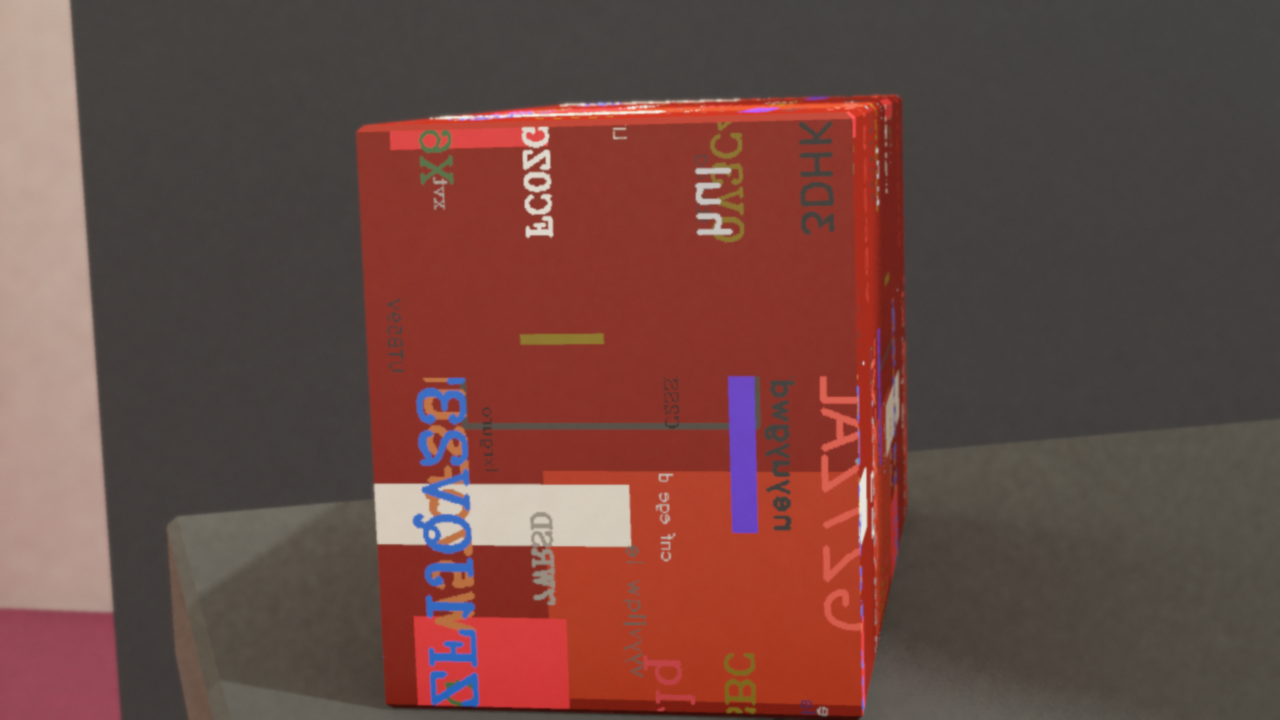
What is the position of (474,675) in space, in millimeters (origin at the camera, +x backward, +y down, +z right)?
(-268, 42, -22)

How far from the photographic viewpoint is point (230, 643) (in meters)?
0.306

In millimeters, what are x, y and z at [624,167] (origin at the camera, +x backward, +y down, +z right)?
(-255, -24, -2)

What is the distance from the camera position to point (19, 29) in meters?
3.069

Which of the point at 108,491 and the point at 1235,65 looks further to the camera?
the point at 1235,65

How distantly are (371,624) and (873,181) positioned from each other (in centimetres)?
10.4

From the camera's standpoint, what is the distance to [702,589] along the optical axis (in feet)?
0.856

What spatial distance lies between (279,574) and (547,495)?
10.1 centimetres

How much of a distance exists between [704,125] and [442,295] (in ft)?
0.134

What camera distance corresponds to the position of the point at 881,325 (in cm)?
30.4

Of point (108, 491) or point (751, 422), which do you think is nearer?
point (751, 422)

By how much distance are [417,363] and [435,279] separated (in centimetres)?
1.1

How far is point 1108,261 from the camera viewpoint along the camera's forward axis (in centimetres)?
68.9

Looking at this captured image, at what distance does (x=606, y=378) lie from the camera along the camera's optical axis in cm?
25.9

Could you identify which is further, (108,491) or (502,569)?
(108,491)

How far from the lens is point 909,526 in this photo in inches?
14.52

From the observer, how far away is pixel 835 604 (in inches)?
10.16
